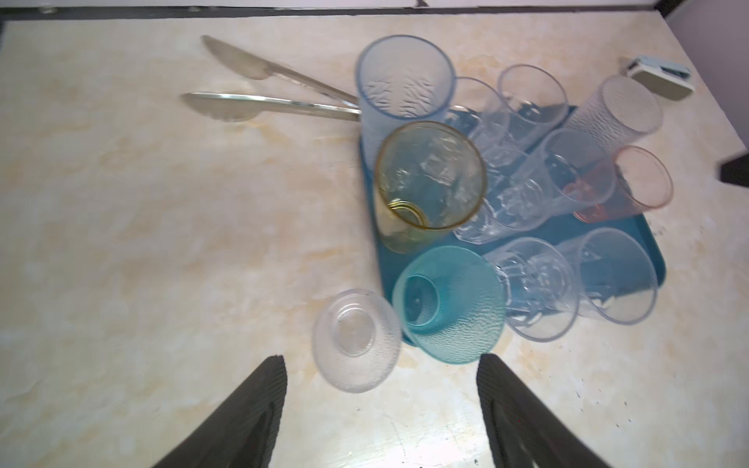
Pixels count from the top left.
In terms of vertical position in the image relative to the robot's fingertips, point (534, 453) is further down.
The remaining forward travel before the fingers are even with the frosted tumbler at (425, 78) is 0.222 m.
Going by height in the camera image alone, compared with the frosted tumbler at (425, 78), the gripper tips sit lower.
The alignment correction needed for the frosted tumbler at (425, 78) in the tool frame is 0.046 m to the right and 0.091 m up.
